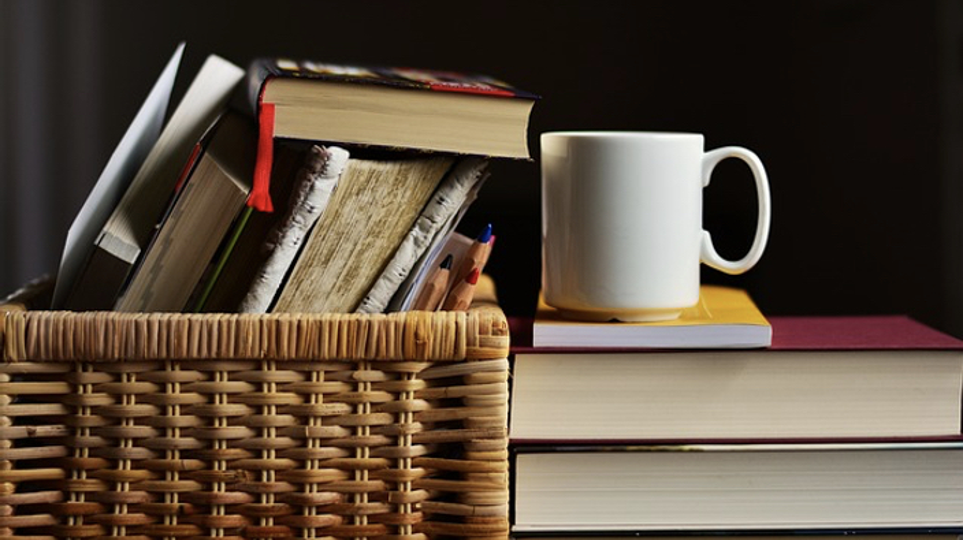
Need the book cover located at (x=383, y=110)'s length. Report lengths in cm. Just the number. 15.6
Is the white mug located at (x=632, y=222)'s width bigger than 6 cm? Return a boolean. true
Kindly provide the distance between the book cover located at (x=383, y=110) and the yellow book cover located at (x=683, y=331). Report lengths in cm. Just the number. 20.6
Could you estimate how far the white mug located at (x=632, y=222) is from the camera, in cm? Just the number. 99.4
I'd like the distance from the camera to the cream colored book located at (x=151, y=189). Report lengths in cm. Just the number. 101.2
